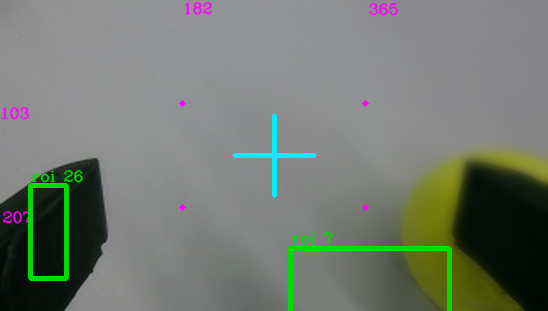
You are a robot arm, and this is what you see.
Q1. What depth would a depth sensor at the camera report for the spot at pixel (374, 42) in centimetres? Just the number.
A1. 23.6

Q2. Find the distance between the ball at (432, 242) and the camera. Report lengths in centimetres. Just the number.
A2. 13.0

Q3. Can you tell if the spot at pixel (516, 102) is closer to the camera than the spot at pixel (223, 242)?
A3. no

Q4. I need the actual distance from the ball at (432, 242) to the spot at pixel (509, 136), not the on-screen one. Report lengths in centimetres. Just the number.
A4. 11.5

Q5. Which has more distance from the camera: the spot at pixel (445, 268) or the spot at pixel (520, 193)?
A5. spot at pixel (445, 268)

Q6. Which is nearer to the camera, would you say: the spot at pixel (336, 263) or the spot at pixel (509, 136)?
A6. spot at pixel (336, 263)

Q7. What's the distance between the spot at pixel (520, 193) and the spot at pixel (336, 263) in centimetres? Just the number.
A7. 10.0

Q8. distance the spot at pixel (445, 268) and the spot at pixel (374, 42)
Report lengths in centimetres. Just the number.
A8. 15.6

